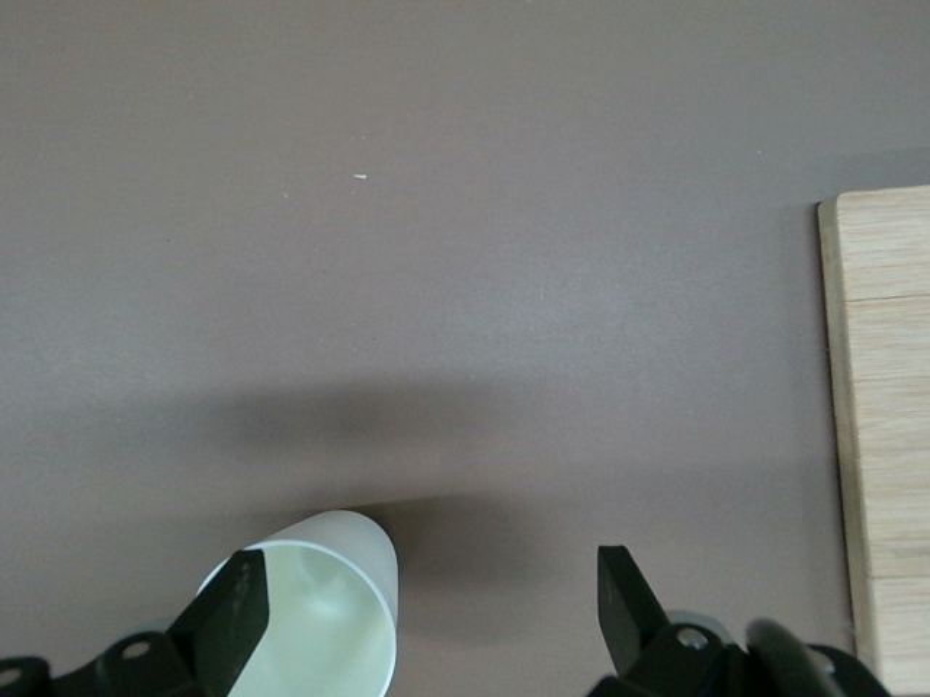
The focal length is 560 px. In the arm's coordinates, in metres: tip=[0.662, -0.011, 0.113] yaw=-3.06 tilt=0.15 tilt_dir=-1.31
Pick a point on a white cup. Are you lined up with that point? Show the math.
White cup: pixel (321, 661)
Spot straight below the gripper: (451, 479)
Offset right in the picture ~ -0.054 m
Offset up in the picture ~ -0.068 m
Picture right, in the arm's axes = (cos(yaw), sin(yaw)) = (cos(-3.06), sin(-3.06)) = (-0.997, -0.082)
Picture up, in the arm's axes = (-sin(yaw), cos(yaw)) = (0.082, -0.997)
Move = offset right * picture right + offset up * picture up = -0.054 * (-0.997, -0.082) + (-0.068) * (0.082, -0.997) = (0.048, 0.072) m
Target = tip + move = (0.662, -0.011) + (0.048, 0.072) = (0.710, 0.061) m
Length of the move = sqrt(0.048**2 + 0.072**2) = 0.087 m
Lined up (within 0.02 m)? 0.087 >= 0.02, so no
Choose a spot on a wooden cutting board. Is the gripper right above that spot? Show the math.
Wooden cutting board: pixel (874, 231)
Spot straight below the gripper: (451, 479)
Offset right in the picture ~ 0.203 m
Offset up in the picture ~ 0.117 m
Picture right, in the arm's axes = (cos(yaw), sin(yaw)) = (cos(-3.06), sin(-3.06)) = (-0.997, -0.082)
Picture up, in the arm's axes = (-sin(yaw), cos(yaw)) = (0.082, -0.997)
Move = offset right * picture right + offset up * picture up = 0.203 * (-0.997, -0.082) + 0.117 * (0.082, -0.997) = (-0.193, -0.133) m
Target = tip + move = (0.662, -0.011) + (-0.193, -0.133) = (0.469, -0.144) m
Length of the move = sqrt((-0.193)**2 + (-0.133)**2) = 0.234 m
Lined up (within 0.02 m)? 0.234 >= 0.02, so no
